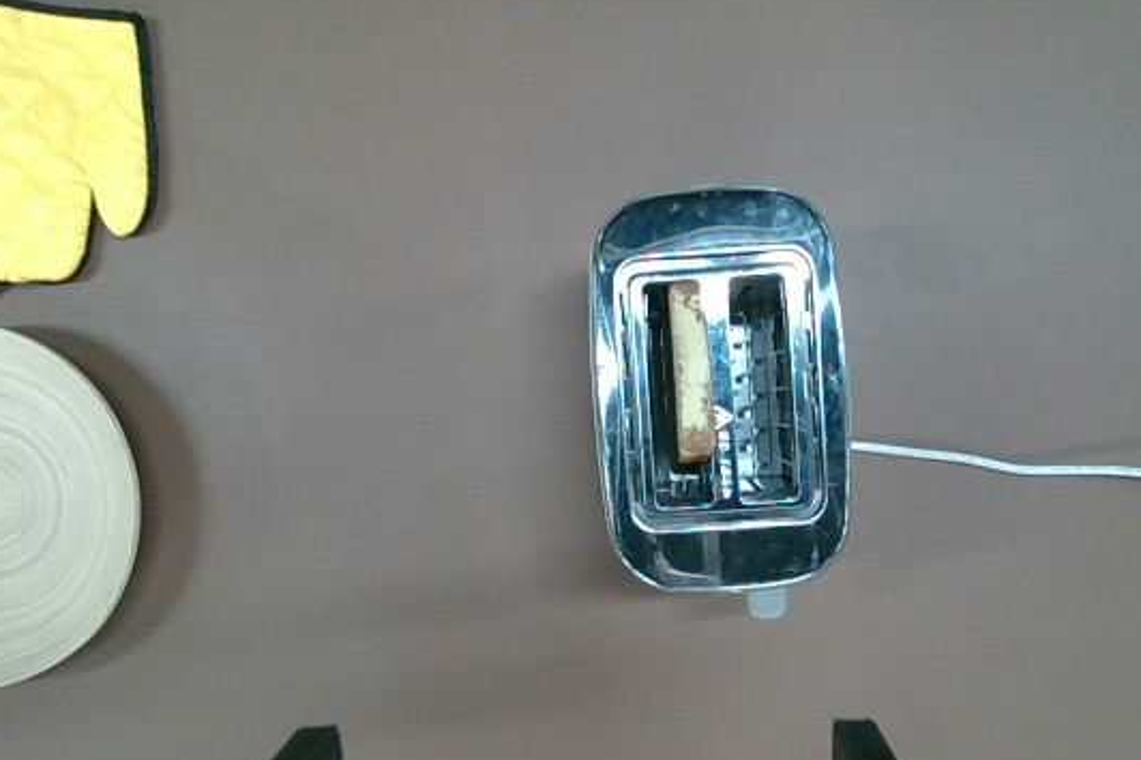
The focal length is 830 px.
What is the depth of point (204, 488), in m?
0.709
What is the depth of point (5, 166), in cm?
67.1
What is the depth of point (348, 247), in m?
0.695
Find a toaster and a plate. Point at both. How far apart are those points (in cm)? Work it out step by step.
Toaster: pixel (717, 346), depth ≈ 50.7 cm
Plate: pixel (46, 479), depth ≈ 69.2 cm
Difference in the image plane ≈ 55.6 cm
Depth difference = 69.2 − 50.7 = 18.5 cm
Straight-line distance = √(difference in the image plane² + depth difference²) = √(55.6² + 18.5²) = 58.6 cm
